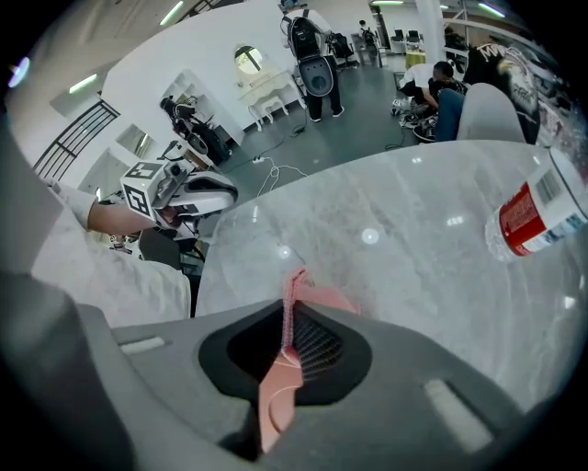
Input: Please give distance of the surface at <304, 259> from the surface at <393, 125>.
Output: 1775 mm
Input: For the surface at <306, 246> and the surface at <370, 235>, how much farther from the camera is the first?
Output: 37 mm
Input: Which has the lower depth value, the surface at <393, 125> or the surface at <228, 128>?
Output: the surface at <393, 125>
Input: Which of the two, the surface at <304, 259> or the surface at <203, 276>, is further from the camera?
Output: the surface at <203, 276>
